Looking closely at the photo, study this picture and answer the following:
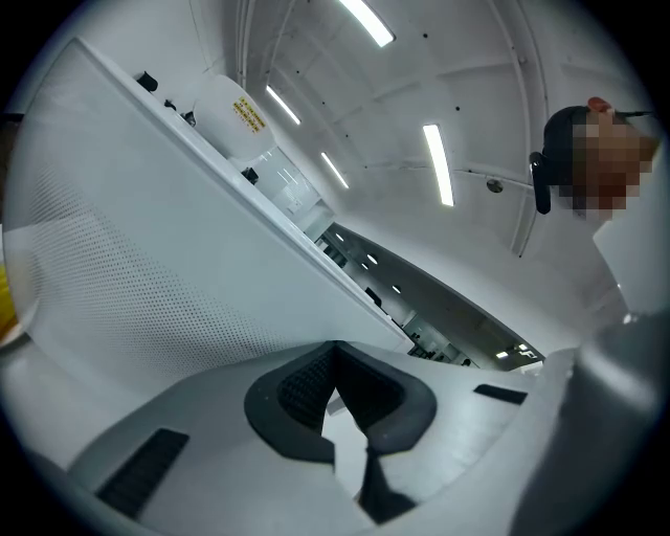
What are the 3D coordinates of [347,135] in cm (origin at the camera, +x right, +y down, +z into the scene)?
(34.6, -359.5, 365.9)

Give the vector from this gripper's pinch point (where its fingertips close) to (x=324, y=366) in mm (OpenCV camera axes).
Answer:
(-15, 14, -16)

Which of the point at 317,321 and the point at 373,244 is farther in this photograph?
the point at 373,244

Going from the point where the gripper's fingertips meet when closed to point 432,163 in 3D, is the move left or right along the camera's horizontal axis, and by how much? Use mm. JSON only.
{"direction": "right", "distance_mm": 2002}

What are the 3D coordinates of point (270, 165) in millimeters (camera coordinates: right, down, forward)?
(-1882, -2921, 4026)

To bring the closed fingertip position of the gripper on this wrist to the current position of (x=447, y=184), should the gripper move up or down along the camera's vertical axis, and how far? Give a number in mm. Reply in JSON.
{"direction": "up", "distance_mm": 1133}

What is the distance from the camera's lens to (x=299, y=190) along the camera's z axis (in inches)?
188.16

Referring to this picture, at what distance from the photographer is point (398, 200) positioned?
425.5cm

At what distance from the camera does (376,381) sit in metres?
0.072

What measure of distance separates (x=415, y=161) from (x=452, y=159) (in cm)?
102.4

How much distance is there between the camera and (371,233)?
4505 millimetres

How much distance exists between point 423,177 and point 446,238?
1432 mm

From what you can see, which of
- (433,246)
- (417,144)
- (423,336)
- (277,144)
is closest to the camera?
(417,144)

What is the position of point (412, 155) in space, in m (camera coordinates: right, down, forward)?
(1.692, -2.367, 2.805)

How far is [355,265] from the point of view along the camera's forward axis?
5.969m

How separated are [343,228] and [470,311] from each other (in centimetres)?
459.8

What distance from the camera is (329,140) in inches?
161.24

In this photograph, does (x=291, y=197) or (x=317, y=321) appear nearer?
(x=317, y=321)

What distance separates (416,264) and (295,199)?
405.6cm

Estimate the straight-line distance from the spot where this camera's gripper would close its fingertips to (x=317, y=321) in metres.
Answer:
0.026

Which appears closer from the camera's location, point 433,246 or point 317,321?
point 317,321

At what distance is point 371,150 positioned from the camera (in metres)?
3.582

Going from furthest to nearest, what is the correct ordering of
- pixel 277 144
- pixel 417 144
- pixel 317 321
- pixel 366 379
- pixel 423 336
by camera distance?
pixel 423 336, pixel 277 144, pixel 417 144, pixel 317 321, pixel 366 379

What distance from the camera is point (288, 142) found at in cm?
390.3

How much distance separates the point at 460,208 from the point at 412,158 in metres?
1.484

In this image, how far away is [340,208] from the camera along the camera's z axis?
18.713 feet

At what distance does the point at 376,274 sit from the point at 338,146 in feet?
14.494
